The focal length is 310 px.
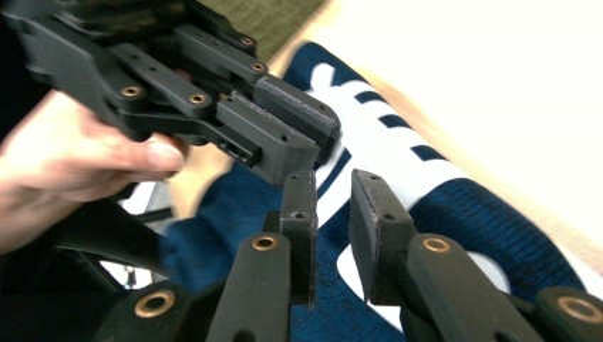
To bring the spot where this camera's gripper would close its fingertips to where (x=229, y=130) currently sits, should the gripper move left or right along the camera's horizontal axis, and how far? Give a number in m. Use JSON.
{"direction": "left", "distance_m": 0.036}

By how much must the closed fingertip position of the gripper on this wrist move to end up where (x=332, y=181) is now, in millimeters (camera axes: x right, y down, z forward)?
(4, -2, 20)

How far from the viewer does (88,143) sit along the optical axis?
146mm

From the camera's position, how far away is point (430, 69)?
0.619ft

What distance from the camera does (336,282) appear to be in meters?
0.11

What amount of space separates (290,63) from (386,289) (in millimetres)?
162

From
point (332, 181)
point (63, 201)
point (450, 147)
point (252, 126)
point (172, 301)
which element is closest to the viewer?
point (172, 301)

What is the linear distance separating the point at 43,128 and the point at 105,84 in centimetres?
7.8

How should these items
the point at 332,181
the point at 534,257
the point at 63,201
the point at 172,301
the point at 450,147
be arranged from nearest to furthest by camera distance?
the point at 172,301, the point at 534,257, the point at 332,181, the point at 450,147, the point at 63,201

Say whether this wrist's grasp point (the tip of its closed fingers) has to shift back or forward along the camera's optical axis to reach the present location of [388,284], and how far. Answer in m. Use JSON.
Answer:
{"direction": "back", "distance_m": 0.038}

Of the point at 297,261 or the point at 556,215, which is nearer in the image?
the point at 297,261

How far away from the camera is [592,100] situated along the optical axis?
0.440 ft

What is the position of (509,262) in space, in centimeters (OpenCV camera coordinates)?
(5.5, 2.4, 8.1)

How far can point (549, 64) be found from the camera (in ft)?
0.49

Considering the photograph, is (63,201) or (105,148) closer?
(105,148)

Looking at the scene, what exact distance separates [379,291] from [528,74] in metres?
0.15

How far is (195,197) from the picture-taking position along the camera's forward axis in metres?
0.27

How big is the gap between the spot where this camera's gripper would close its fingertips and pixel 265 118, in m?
0.03

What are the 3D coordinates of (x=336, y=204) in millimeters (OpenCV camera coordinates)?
(14, 14, 125)

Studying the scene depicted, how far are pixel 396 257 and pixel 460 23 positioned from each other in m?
0.18

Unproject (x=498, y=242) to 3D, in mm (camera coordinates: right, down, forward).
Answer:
(54, 20, 84)

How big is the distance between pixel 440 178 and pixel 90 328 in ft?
1.31

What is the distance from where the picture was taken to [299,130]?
5.37 inches

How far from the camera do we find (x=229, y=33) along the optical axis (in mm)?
152

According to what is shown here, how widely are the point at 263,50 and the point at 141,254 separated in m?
0.38

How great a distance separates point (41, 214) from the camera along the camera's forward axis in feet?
0.70

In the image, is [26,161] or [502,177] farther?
[26,161]
